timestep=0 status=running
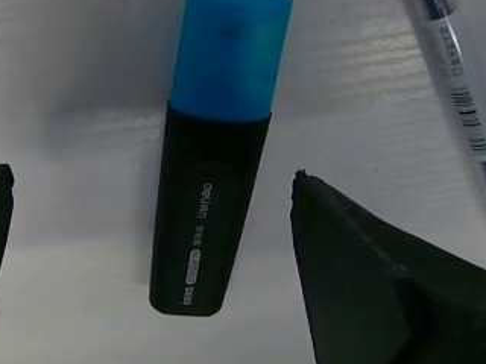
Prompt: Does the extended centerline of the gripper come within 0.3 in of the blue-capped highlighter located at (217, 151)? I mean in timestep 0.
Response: No.

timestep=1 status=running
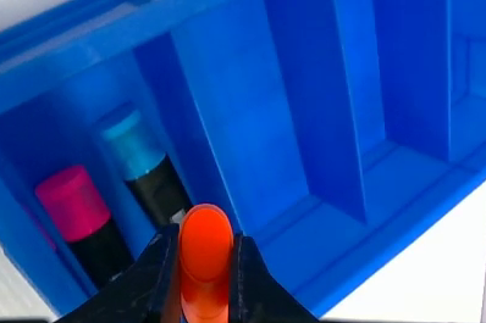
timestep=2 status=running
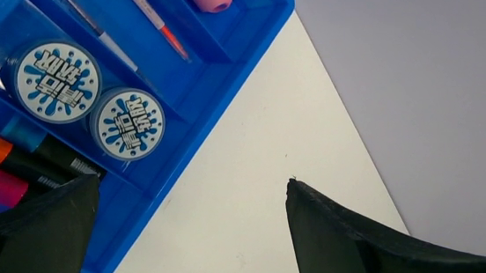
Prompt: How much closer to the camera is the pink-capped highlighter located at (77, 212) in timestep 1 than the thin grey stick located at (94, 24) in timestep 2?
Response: 3.7 in.

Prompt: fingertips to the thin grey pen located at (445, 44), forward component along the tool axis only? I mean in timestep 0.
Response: Approx. 1.3 in.

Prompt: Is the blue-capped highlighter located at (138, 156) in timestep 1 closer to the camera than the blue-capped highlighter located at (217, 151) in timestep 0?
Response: No.

